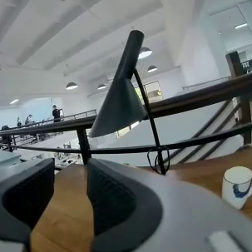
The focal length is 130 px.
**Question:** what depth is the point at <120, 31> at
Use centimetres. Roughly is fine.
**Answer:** 412 cm

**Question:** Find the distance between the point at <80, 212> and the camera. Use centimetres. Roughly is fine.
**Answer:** 41 cm

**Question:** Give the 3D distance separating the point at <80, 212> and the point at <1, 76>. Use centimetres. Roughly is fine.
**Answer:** 594 cm

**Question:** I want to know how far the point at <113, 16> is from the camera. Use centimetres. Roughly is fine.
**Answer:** 334 cm

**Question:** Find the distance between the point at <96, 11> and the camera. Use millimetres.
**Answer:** 2825 mm

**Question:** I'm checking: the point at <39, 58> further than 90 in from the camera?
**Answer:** Yes

